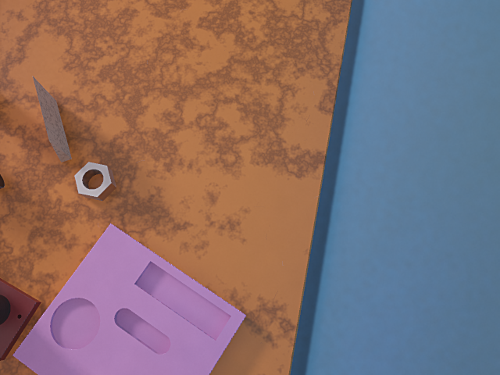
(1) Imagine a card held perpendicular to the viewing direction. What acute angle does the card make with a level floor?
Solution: About 15 deg.
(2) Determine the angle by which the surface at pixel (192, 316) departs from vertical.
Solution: About 89 deg.
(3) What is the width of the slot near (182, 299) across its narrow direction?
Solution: About 3 cm.
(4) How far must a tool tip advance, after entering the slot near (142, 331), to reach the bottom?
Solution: About 1 cm.
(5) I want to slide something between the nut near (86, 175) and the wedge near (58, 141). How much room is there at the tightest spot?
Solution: About 3 cm.
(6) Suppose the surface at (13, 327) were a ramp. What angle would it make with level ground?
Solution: About 1 deg.
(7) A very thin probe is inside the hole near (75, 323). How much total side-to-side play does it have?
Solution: About 5 cm.
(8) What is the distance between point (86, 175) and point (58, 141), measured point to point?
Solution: About 5 cm.
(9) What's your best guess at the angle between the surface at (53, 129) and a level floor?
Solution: About 90 deg.
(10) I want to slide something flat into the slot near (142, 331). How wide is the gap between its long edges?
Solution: About 2 cm.
